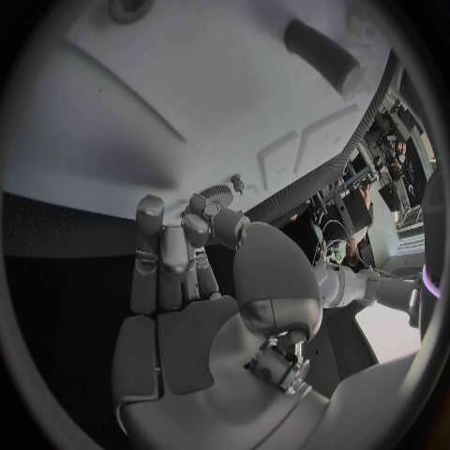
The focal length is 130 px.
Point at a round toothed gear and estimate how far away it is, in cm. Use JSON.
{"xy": [220, 194], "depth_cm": 15.6}
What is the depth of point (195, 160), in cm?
10.8
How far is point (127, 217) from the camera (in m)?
0.128
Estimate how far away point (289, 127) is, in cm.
10.6
